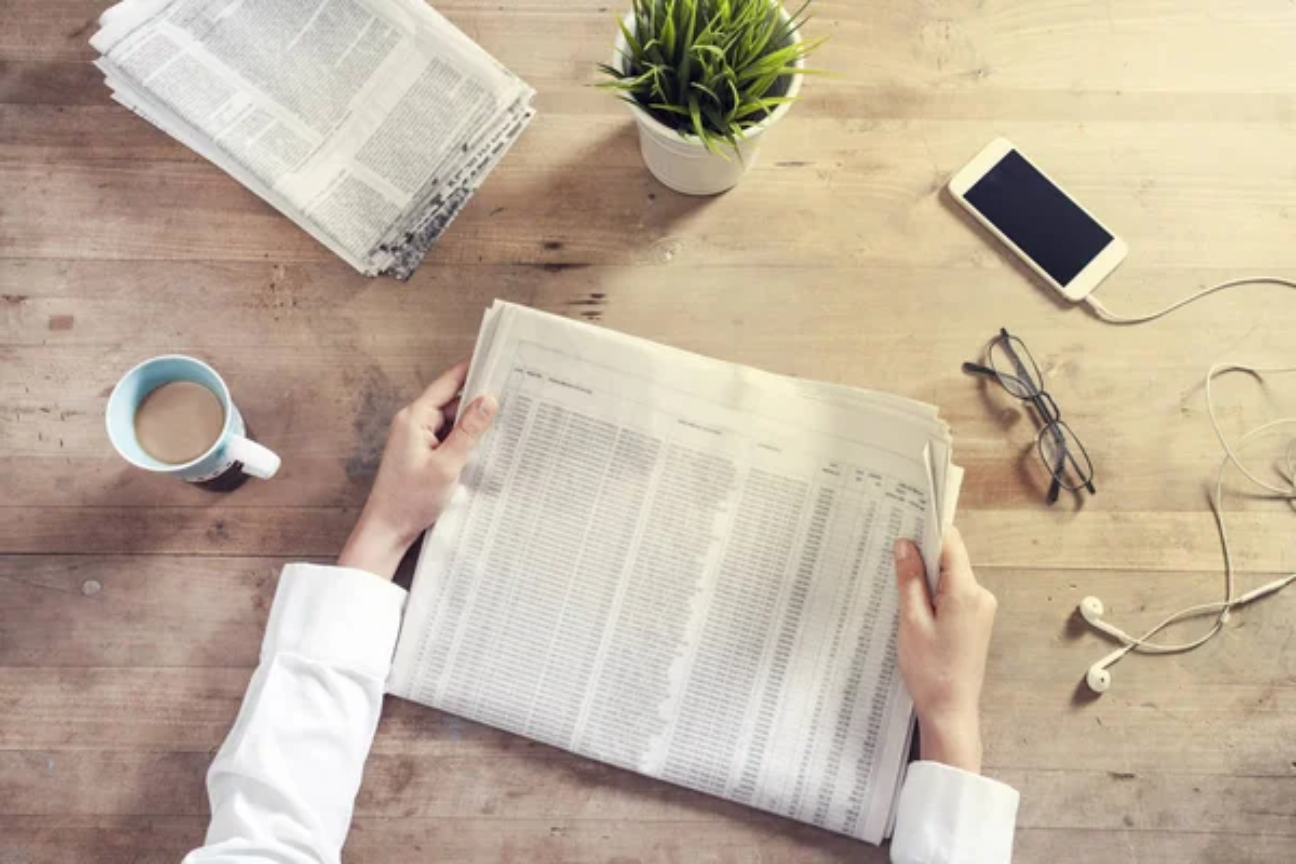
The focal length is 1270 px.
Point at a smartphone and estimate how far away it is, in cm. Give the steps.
Pixel: (1037, 219)
Endpoints: (968, 163), (1104, 277)
Size in pixels = √((1104 - 968)² + (277 - 163)²) = 177 px
Real size ≈ 12.6 cm
Distance = focal length × real size / size in pixels = 1270 × 12.6 / 177 = 90.4 cm
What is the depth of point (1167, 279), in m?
0.90
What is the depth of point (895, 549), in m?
0.85
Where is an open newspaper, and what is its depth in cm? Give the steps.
Pixel: (683, 571)
Endpoints: (467, 471), (908, 696)
Size in pixels = √((908 - 467)² + (696 - 471)²) = 495 px
Real size ≈ 33.6 cm
Distance = focal length × real size / size in pixels = 1270 × 33.6 / 495 = 86.2 cm
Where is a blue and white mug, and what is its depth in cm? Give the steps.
Pixel: (214, 454)
Endpoints: (117, 383), (273, 476)
Size in pixels = √((273 - 117)² + (476 - 383)²) = 182 px
Real size ≈ 11.7 cm
Distance = focal length × real size / size in pixels = 1270 × 11.7 / 182 = 81.6 cm
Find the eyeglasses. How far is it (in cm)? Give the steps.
Pixel: (1053, 430)
Endpoints: (994, 338), (1091, 493)
Size in pixels = √((1091 - 994)² + (493 - 338)²) = 183 px
Real size ≈ 12.8 cm
Distance = focal length × real size / size in pixels = 1270 × 12.8 / 183 = 88.8 cm
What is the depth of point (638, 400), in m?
0.87
